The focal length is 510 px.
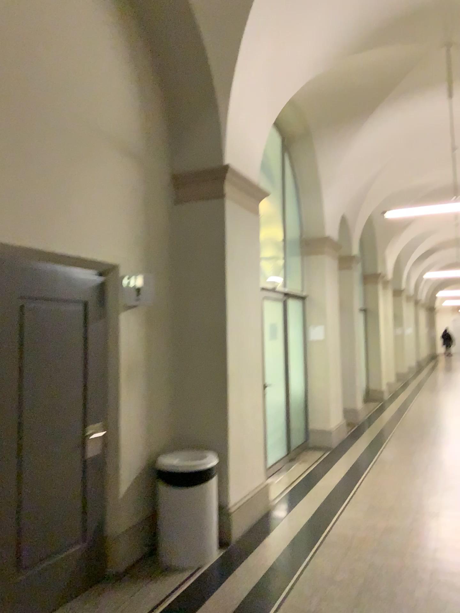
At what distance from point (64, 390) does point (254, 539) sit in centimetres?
213

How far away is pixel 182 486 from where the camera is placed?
143 inches

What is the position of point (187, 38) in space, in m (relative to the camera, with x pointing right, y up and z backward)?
(-0.33, 2.03, -3.95)

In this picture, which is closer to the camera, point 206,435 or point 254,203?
point 206,435

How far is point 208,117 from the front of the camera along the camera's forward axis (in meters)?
4.21

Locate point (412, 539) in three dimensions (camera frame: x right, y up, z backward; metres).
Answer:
(1.47, -1.92, -4.10)

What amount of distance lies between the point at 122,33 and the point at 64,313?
2176mm

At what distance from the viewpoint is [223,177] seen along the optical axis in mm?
4340

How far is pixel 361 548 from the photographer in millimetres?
3957

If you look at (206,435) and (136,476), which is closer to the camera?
(136,476)

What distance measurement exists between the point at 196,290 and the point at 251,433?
4.92 feet

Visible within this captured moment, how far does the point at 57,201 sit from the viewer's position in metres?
3.16

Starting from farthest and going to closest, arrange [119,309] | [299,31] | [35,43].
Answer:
[299,31]
[119,309]
[35,43]

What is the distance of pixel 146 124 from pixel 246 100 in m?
1.00

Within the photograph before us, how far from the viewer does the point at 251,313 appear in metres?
4.69

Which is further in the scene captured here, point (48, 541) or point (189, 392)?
point (189, 392)

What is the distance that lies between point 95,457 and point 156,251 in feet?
5.55

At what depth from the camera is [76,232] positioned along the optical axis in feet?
10.9

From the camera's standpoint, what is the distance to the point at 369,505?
16.0 feet

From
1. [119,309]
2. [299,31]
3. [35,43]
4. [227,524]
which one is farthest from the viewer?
[299,31]

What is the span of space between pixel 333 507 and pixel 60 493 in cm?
277

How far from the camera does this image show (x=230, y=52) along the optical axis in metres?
4.05

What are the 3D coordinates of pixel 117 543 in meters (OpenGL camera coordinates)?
(-0.77, -1.68, -3.51)
